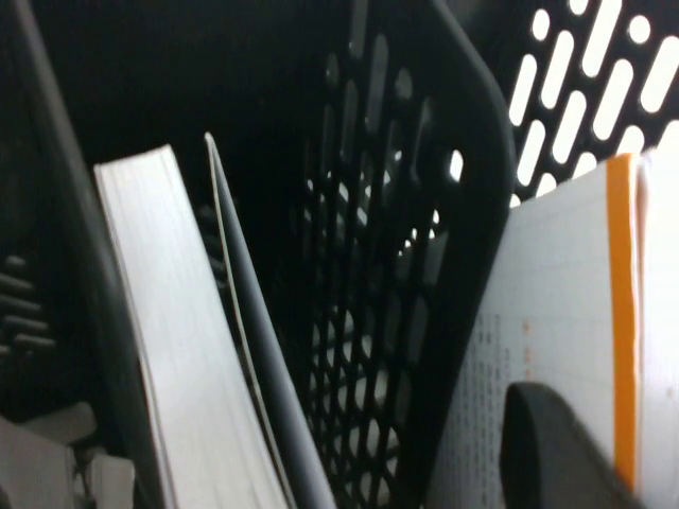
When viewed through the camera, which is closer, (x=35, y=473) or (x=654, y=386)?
(x=654, y=386)

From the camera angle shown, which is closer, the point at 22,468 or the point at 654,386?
the point at 654,386

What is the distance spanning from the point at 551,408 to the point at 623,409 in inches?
0.73

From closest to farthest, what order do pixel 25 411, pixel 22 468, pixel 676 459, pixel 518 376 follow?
pixel 676 459 < pixel 518 376 < pixel 22 468 < pixel 25 411

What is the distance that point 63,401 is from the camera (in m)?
0.322

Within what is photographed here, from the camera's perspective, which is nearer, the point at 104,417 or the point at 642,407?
the point at 642,407

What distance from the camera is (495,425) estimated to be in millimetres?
146

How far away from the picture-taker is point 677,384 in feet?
0.326

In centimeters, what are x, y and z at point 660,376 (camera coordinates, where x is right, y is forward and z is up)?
(5.0, 9.9, -1.8)

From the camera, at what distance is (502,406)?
0.468 feet

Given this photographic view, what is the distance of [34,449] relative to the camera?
23.7cm

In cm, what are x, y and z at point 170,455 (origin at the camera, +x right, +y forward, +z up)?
(-2.5, 9.7, -2.9)

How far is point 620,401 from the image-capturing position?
104 mm

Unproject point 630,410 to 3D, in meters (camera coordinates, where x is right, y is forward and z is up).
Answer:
(0.048, 0.104, -0.024)

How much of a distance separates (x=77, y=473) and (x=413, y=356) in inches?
6.65

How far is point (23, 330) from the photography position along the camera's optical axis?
0.867ft

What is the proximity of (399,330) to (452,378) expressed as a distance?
27 mm

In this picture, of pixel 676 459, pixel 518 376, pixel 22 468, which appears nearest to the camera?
pixel 676 459

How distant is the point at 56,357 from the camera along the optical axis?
0.963 ft

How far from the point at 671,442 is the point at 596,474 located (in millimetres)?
24

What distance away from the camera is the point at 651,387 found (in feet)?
0.327

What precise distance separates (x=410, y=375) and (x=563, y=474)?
0.358ft
